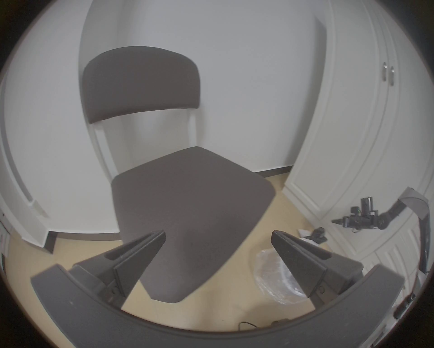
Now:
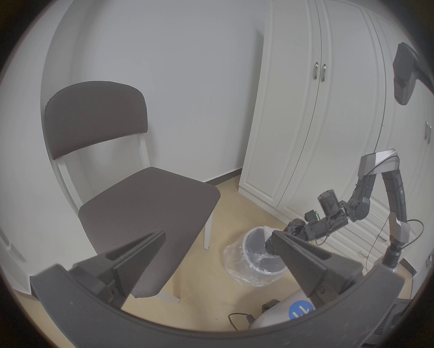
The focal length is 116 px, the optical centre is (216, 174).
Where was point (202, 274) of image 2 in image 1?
[225, 271]
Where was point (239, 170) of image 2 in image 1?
[289, 167]
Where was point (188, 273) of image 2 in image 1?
hidden
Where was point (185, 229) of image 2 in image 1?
[231, 229]
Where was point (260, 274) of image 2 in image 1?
[289, 292]
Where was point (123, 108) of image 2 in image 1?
[174, 78]
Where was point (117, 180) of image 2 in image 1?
[160, 155]
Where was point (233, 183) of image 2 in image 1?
[279, 181]
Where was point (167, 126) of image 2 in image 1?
[220, 106]
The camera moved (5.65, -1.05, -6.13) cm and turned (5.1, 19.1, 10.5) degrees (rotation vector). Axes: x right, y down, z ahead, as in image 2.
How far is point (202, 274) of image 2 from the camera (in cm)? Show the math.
Match in image 1: (225, 271)
Lens distortion: too large to triangulate
Depth: about 48.2 cm
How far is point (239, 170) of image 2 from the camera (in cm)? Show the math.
Match in image 1: (289, 167)
Lens distortion: too large to triangulate
Depth: about 139.0 cm
